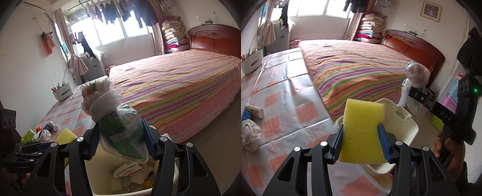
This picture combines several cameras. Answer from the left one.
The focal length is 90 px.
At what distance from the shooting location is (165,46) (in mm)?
2159

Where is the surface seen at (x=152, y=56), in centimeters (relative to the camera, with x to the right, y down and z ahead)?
(98.7, -134.2, 258.4)

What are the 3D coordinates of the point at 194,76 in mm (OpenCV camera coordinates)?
(413, -125, 392)

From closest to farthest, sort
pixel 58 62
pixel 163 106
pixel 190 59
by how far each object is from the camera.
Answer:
pixel 163 106 → pixel 190 59 → pixel 58 62

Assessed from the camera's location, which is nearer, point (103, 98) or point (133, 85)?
point (103, 98)

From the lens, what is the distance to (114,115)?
92 millimetres

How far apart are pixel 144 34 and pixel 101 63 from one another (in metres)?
1.609

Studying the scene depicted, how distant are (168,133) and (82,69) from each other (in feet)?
6.233

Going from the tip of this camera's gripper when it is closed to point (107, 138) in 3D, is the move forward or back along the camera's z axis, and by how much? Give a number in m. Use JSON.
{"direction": "back", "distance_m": 0.039}

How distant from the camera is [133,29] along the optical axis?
2.235m

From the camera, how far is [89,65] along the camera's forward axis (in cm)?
204.3

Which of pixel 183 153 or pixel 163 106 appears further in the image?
pixel 163 106

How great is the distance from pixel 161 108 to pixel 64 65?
177.7 cm

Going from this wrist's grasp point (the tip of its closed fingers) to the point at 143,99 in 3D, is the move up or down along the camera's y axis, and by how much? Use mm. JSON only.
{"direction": "up", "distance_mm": 36}

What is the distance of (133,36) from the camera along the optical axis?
2.321m

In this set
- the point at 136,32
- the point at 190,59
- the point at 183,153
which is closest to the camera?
the point at 183,153

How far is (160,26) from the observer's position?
1895 mm

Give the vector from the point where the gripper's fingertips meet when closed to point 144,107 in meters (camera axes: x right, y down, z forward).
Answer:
(0.085, -0.006, 0.209)

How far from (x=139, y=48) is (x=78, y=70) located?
188.8 centimetres

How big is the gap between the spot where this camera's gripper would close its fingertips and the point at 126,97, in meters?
0.292

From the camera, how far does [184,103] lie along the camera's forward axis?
0.343m

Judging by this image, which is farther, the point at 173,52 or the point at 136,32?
the point at 136,32

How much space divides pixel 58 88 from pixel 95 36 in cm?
225.4

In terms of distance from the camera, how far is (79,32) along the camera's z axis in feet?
4.770

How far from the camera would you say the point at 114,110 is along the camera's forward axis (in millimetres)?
95

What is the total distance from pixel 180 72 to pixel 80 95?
76.6cm

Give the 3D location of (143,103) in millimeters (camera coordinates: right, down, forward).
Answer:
(82, 18, 341)
